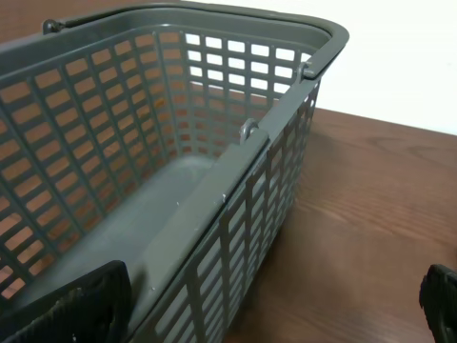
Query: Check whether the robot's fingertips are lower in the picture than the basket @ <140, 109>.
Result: Yes.
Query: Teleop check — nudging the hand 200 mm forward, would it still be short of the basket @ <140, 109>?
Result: Yes.
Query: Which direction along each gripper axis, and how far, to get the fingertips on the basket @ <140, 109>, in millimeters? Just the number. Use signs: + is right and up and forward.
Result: [-198, -48, 387]
